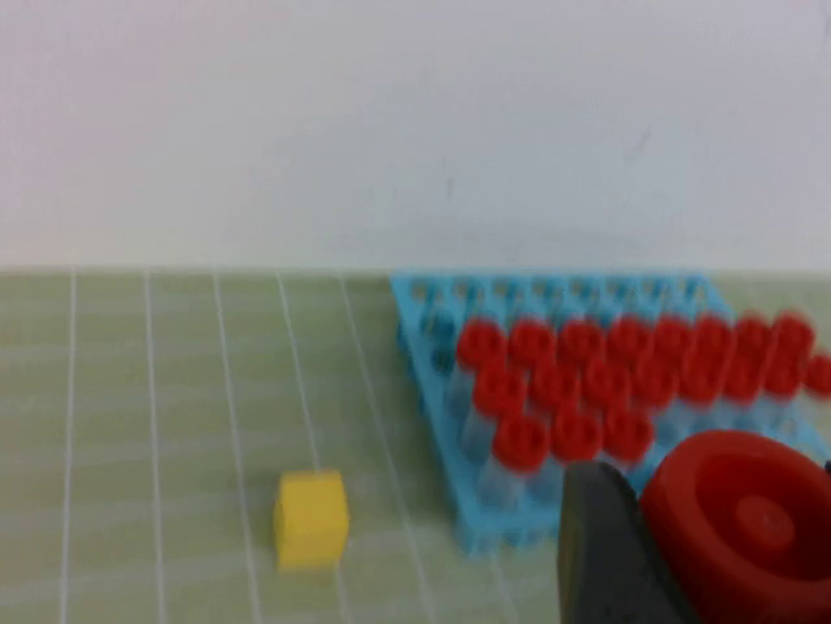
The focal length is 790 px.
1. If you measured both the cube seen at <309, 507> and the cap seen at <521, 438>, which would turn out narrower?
the cap
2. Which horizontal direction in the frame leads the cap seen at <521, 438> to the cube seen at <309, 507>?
left
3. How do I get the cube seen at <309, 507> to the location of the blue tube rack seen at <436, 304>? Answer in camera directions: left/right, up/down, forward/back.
right: 3.1 in, then up: 4.8 in, then forward: 4.9 in
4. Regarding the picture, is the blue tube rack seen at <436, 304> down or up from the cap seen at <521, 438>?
up
